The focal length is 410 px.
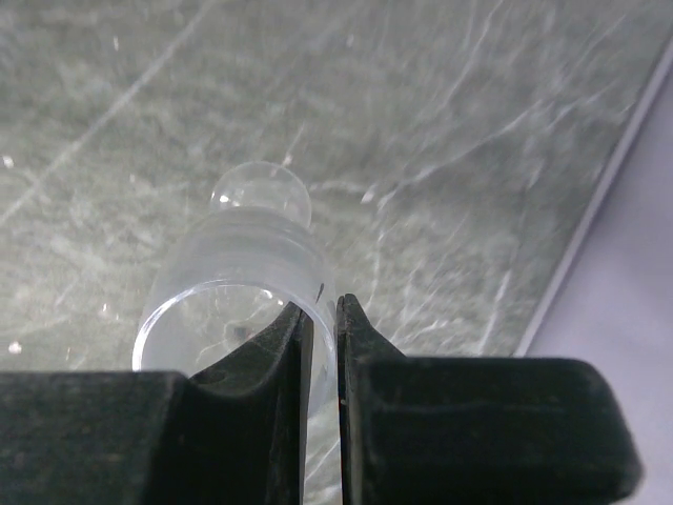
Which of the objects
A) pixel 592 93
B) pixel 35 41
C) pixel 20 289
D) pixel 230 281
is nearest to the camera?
pixel 230 281

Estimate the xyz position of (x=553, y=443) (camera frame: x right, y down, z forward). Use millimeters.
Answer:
(16, 15, 31)

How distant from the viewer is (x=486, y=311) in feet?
1.310

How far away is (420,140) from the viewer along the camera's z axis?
369 mm

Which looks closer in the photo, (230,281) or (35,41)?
(230,281)

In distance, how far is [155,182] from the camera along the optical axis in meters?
0.349

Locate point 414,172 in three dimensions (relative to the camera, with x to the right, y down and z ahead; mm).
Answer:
(63, -70, 372)

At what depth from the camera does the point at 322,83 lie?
0.353 m

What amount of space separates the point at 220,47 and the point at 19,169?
0.194 metres

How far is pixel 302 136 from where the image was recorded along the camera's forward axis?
35.7 cm

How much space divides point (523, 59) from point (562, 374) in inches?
15.95

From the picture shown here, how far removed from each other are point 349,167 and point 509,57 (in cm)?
17.4

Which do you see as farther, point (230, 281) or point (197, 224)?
point (197, 224)

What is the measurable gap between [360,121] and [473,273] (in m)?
0.175

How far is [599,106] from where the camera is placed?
0.382 meters

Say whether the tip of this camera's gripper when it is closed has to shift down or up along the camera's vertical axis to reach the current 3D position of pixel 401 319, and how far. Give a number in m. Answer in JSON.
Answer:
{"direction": "down", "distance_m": 0.049}

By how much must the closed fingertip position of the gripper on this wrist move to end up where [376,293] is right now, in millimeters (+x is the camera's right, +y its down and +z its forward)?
(33, 23, 235)

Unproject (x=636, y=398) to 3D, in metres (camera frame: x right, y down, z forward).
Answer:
(0.227, 0.115, 0.318)

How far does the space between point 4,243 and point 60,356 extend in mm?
107

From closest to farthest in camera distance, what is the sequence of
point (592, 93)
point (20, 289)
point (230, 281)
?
point (230, 281), point (20, 289), point (592, 93)

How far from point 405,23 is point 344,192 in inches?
6.02

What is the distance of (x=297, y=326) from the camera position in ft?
0.349

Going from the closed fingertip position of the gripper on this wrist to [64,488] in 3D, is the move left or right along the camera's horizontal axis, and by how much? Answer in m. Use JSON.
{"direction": "left", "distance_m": 0.016}

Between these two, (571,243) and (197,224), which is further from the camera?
(571,243)

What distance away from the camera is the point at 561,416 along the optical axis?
3.2cm

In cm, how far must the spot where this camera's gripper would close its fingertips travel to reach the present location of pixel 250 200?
23.4

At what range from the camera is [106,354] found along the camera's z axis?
14.38 inches
